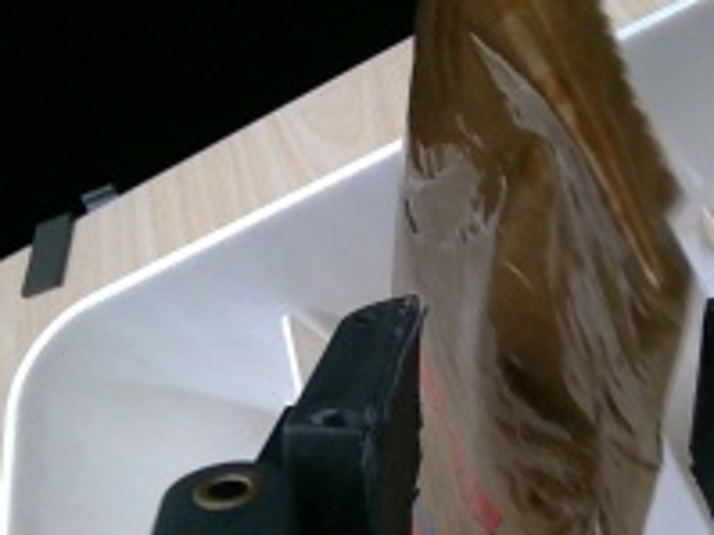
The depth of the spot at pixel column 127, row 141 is 44 in.
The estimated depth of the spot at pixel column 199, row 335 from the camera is 9 in.
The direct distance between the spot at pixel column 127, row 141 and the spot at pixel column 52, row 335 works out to 37 in.
